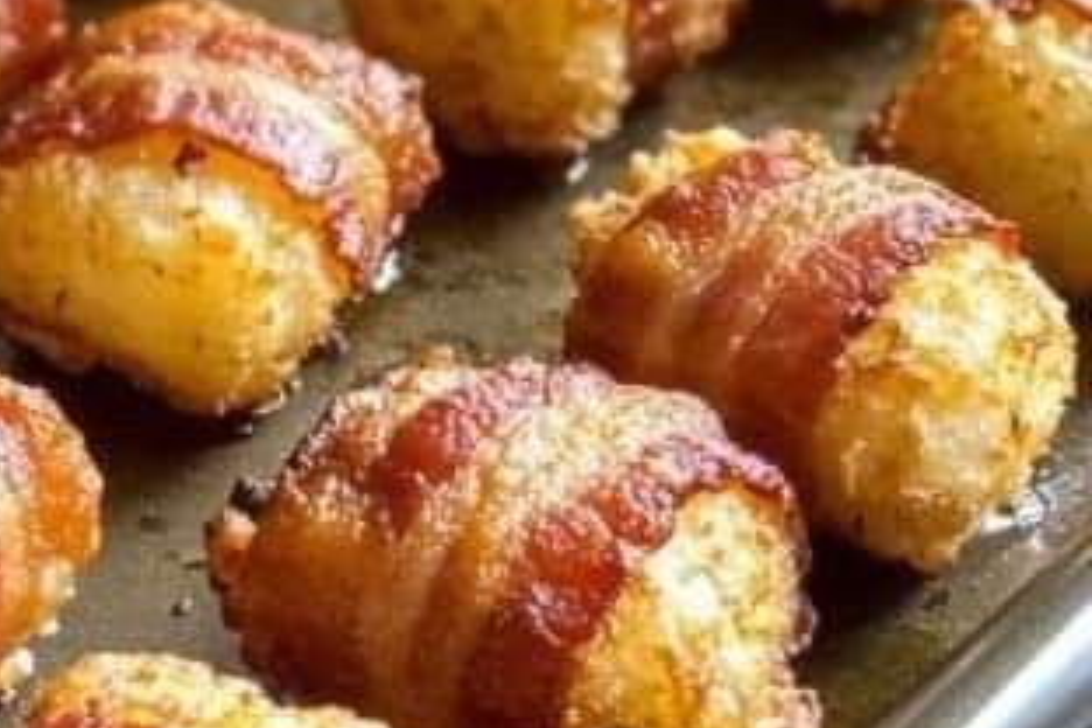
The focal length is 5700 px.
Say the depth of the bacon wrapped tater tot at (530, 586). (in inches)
13.5 inches.
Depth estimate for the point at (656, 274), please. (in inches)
14.7 inches.
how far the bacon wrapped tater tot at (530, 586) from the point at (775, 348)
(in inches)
1.2 inches.
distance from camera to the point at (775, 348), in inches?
14.4 inches.
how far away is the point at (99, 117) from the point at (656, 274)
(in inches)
1.6 inches.
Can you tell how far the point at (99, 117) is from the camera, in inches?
15.3 inches.
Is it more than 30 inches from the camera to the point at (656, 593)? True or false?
False.
